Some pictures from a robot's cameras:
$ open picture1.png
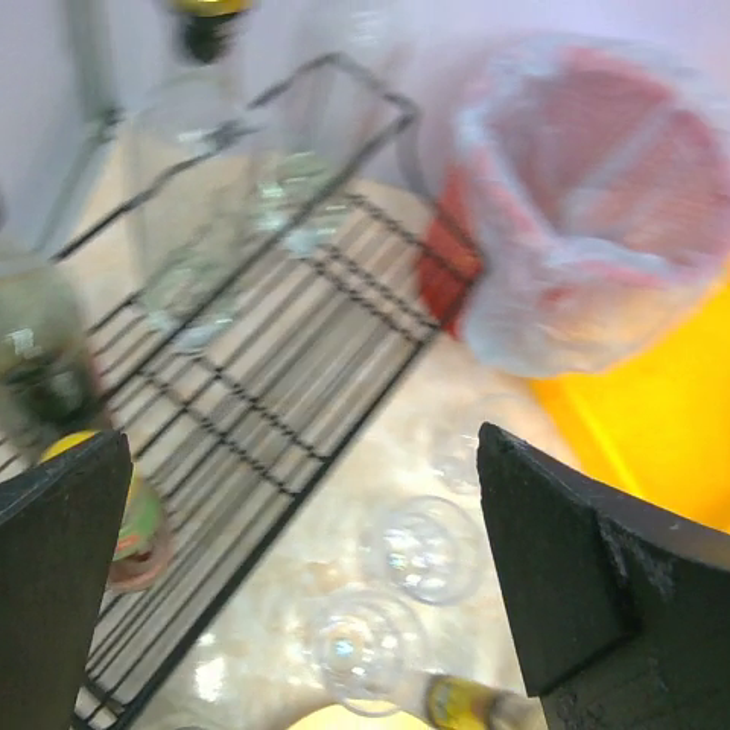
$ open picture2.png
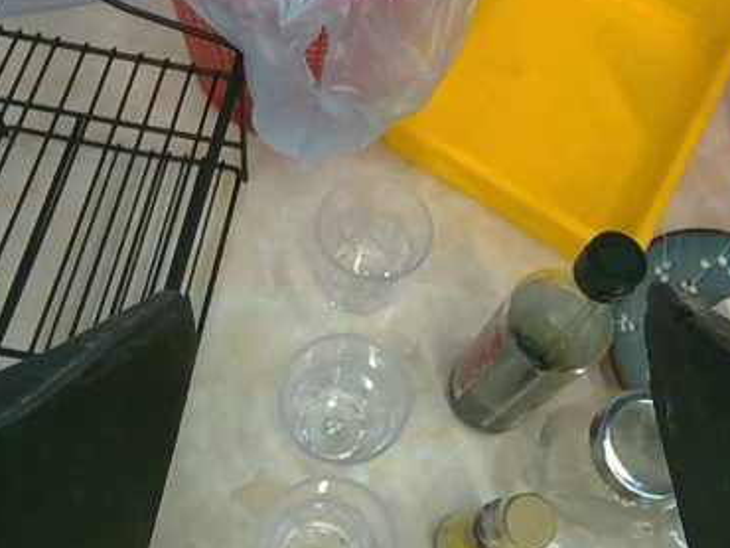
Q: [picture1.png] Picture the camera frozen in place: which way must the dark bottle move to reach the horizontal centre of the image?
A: right
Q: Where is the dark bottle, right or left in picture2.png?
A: right
